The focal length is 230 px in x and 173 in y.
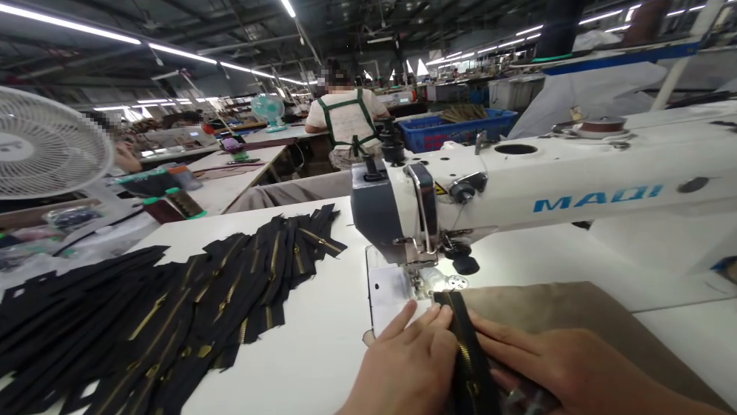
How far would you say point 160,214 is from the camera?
0.667m

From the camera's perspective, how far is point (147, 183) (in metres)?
0.953

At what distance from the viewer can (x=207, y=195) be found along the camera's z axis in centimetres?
94.3

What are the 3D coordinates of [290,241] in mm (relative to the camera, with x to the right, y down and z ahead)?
(-135, 77, 416)

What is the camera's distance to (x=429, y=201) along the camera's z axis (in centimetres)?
13.9

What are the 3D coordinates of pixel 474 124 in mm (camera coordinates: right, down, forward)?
(665, -684, 1361)

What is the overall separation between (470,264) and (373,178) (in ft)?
0.398

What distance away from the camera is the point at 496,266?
31.9cm

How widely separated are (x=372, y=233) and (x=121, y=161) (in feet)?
7.817

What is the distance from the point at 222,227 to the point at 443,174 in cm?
55.1

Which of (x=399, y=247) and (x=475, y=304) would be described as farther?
(x=475, y=304)

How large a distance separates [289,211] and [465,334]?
44.0 centimetres

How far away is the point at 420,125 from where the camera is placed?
166.0 centimetres

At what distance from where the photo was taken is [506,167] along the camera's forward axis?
16.3 centimetres

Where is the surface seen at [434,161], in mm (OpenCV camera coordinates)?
(53, -49, 180)

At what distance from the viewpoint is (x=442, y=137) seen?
138.2 centimetres

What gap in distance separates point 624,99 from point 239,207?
1294 mm

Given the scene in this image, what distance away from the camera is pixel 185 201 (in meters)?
0.730

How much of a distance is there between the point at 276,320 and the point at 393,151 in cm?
30.6
